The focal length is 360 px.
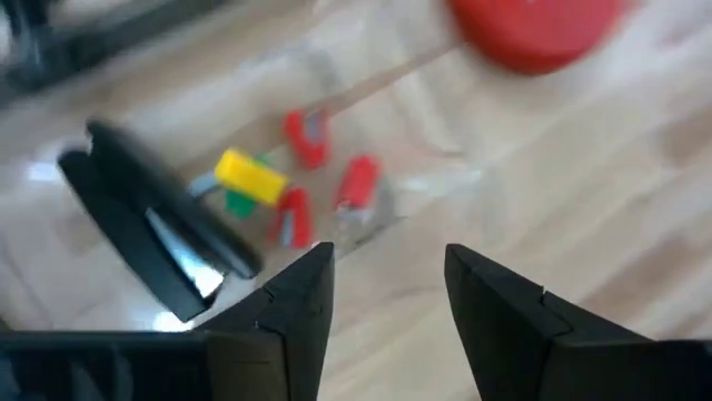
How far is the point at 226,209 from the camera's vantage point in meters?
0.23

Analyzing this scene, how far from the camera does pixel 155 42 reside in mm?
222

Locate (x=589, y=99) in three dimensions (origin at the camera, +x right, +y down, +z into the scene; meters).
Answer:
(0.183, -0.083, 0.284)

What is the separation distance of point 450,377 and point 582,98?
0.785ft

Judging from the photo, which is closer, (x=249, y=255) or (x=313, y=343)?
(x=313, y=343)

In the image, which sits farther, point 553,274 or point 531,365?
point 553,274

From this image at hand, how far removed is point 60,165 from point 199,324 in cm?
12.1

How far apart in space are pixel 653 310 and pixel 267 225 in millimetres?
326

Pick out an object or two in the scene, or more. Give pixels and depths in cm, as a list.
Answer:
- stapler (157, 235): 20.0 cm

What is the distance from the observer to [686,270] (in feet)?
1.01

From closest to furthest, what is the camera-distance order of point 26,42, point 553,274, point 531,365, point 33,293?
1. point 531,365
2. point 26,42
3. point 33,293
4. point 553,274

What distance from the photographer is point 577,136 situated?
28.3 cm

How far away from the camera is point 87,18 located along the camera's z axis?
21.0 cm

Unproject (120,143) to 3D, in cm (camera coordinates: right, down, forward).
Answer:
(-12.6, -3.2, 18.9)

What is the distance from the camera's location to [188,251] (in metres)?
0.20

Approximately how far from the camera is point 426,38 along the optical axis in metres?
0.26

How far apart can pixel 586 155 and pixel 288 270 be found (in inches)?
11.31

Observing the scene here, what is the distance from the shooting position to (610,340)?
0.185 feet
